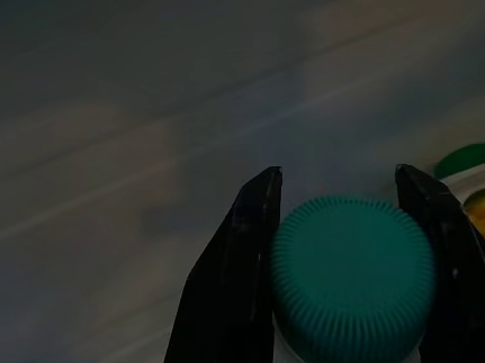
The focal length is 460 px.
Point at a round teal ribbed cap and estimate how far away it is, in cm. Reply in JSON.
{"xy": [352, 261], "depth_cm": 7.3}
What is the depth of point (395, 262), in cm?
7.4
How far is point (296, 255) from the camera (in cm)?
7.4
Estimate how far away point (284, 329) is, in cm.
7.1
